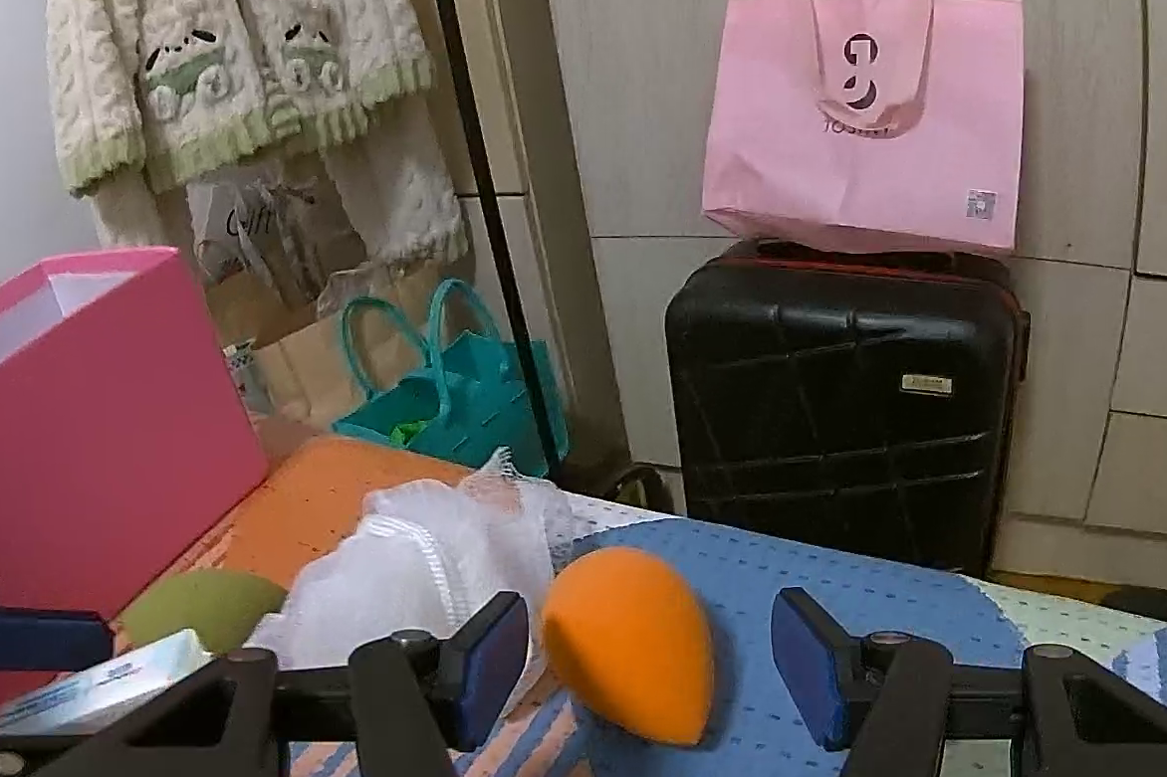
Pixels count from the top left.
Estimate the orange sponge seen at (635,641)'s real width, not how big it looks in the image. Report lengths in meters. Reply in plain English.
The estimated width of the orange sponge seen at (635,641) is 0.045 meters.
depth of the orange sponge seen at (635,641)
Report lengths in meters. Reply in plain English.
Seen from the camera, the orange sponge seen at (635,641) lies at a depth of 0.167 meters.
